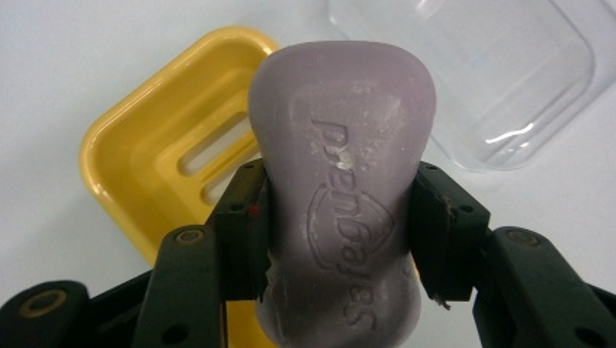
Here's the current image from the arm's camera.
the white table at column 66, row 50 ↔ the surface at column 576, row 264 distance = 28.2 cm.
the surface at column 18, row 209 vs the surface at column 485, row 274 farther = The surface at column 18, row 209.
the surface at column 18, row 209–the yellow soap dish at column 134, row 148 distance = 7.6 cm.
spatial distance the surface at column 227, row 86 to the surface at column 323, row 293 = 10.1 cm.
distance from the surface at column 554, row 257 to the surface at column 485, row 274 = 1.4 cm.
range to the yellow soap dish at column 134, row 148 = 13.6 cm.
